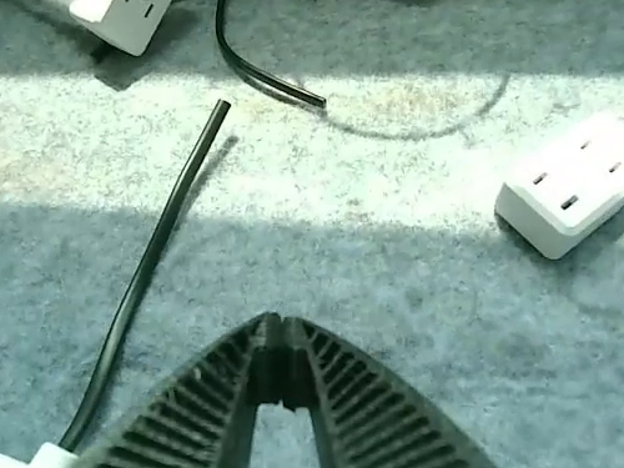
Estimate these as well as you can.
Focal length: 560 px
What's the camera's distance to point (31, 110)?
approximately 251 mm

What's the camera's distance to point (36, 156)?
approximately 237 mm

What's the camera's distance to point (590, 311)?
approximately 175 mm

What's the camera's distance to point (147, 358)?
approximately 186 mm

What's the camera's distance to point (592, 197)?
approximately 173 mm

